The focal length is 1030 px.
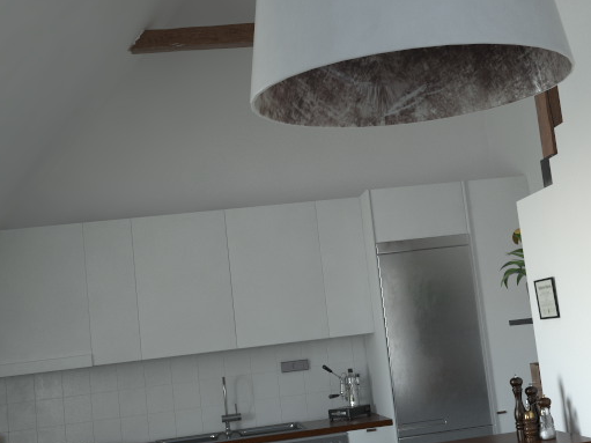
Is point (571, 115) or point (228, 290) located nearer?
point (571, 115)

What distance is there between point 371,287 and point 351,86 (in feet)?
14.1

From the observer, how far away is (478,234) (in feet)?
21.7

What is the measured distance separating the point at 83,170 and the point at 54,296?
1.00 metres

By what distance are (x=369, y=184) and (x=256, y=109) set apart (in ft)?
16.9

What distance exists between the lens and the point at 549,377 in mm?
4704

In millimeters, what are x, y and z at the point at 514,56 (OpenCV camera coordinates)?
(515, -390, 2373)

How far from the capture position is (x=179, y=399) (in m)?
7.05

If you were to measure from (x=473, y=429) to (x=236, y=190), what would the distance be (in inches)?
91.2

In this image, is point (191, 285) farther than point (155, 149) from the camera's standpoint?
No

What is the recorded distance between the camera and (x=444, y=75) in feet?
8.19

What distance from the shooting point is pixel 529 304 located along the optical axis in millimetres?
6577

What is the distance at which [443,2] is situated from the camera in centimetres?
187

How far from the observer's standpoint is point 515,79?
7.82 feet

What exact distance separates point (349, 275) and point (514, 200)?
1190 mm

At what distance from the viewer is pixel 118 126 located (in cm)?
725

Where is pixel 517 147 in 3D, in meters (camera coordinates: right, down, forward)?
(1.50, -0.50, 6.81)

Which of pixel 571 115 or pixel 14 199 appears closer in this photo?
pixel 571 115

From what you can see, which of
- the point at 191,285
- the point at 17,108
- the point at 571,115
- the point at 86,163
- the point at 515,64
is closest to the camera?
the point at 515,64

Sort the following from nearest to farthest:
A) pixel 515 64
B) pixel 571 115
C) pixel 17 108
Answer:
pixel 515 64
pixel 571 115
pixel 17 108

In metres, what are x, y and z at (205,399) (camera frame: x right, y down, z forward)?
(-0.60, 1.20, 7.06)

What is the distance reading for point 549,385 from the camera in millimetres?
4714

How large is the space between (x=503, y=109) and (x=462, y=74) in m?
4.69
